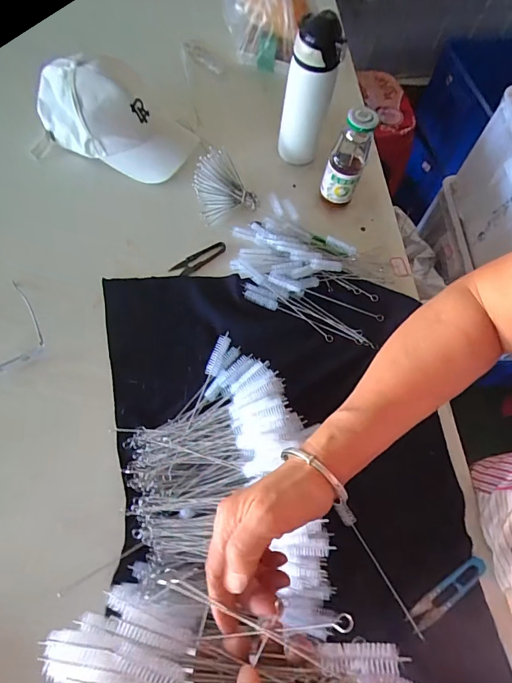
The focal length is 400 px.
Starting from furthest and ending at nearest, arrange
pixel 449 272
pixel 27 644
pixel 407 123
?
pixel 407 123, pixel 449 272, pixel 27 644

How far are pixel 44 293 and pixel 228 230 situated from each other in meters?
0.303

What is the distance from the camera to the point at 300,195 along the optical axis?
2.497 ft

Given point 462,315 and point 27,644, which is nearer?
point 462,315

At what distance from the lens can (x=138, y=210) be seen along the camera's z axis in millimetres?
778

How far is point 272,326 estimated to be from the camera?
615 millimetres

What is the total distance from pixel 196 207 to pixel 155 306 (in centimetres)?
21.8

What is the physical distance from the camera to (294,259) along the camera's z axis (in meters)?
0.638

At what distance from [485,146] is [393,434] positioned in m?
0.803

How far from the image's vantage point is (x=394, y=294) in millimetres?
643

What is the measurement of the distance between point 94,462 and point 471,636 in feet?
1.636

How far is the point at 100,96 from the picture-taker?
68.9cm

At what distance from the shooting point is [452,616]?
47.3cm

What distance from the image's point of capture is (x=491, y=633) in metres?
0.474

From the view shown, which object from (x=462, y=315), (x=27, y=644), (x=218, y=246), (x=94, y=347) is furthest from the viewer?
(x=218, y=246)

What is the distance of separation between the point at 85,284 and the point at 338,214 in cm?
44.0

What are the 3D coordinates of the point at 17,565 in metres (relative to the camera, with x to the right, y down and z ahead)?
(-0.282, 0.264, 0.476)

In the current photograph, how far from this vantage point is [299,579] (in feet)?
1.359

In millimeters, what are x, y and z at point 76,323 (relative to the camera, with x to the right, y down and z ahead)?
(-263, -26, 590)

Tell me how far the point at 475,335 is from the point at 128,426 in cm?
42.6

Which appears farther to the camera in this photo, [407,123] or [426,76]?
[426,76]

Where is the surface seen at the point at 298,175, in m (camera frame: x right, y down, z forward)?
(0.080, -0.315, 0.764)
